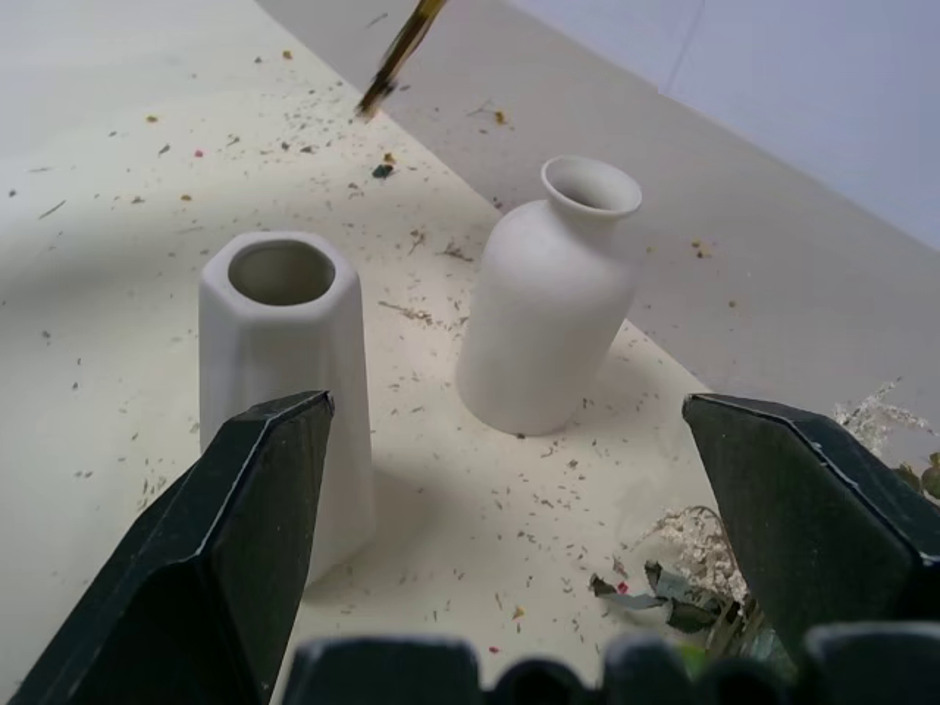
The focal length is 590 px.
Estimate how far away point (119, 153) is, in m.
0.429
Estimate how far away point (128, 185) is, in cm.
40.6
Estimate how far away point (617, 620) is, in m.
0.265
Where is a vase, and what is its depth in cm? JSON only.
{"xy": [552, 294], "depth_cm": 25.6}
